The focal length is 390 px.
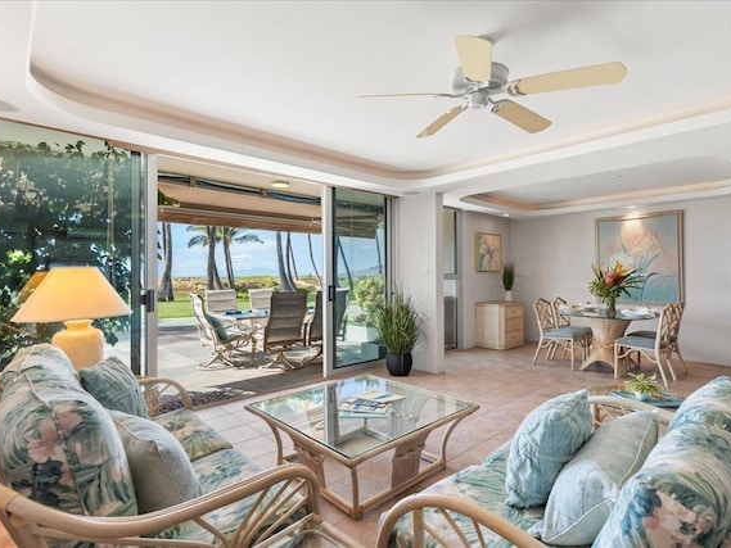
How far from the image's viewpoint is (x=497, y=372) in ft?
15.8

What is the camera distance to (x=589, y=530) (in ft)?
3.40

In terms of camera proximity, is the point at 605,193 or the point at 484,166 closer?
the point at 484,166

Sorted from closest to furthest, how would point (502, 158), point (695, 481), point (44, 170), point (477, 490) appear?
1. point (695, 481)
2. point (477, 490)
3. point (44, 170)
4. point (502, 158)

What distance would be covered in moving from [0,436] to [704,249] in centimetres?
705

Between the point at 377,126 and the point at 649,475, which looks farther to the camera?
the point at 377,126

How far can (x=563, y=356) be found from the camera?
18.8ft

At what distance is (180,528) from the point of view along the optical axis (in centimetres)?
127

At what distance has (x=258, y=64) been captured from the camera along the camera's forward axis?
231cm

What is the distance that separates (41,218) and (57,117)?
76 centimetres

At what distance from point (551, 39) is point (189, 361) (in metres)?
5.71

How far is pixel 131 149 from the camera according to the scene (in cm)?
325

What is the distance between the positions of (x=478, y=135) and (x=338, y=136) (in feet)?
4.04

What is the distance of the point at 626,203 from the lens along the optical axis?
5.70m

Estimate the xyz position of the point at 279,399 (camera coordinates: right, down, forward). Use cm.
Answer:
(-57, 83, 259)

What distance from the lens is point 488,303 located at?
6480 mm

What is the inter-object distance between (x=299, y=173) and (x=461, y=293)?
3541 mm

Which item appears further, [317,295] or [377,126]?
[317,295]

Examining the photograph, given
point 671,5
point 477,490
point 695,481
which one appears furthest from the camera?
point 671,5

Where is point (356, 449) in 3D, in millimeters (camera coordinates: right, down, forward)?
(-42, 862, 1905)

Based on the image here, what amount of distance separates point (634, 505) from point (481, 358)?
5087 mm

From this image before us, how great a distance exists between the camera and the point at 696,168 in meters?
4.32

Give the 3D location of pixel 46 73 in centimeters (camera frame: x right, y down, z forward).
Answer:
(-192, -121, 239)
